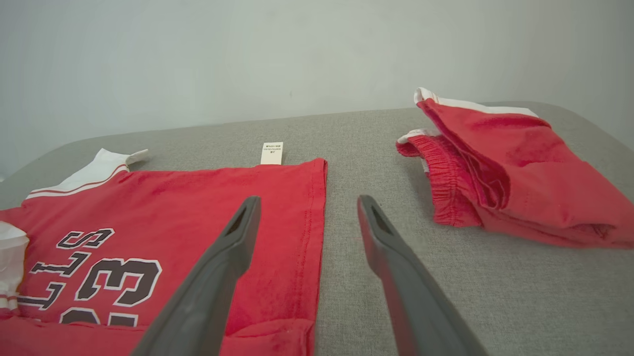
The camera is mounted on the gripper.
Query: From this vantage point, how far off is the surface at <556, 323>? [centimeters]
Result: 14.8 cm
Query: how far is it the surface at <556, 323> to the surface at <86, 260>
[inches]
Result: 15.2 in
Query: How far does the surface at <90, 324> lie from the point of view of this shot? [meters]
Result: 0.178 m
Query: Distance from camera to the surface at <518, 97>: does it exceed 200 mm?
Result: yes
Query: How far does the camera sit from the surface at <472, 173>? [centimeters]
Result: 17.7 cm
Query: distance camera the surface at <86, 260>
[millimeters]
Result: 227 mm
